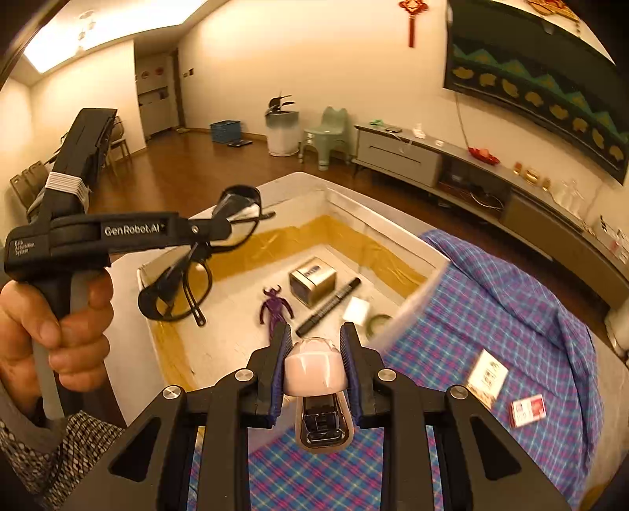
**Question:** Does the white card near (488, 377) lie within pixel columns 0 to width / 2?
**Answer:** no

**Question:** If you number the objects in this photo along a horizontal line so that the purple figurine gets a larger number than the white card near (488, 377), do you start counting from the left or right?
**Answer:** right

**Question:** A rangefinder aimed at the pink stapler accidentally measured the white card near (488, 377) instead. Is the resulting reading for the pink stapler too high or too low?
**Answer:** too high

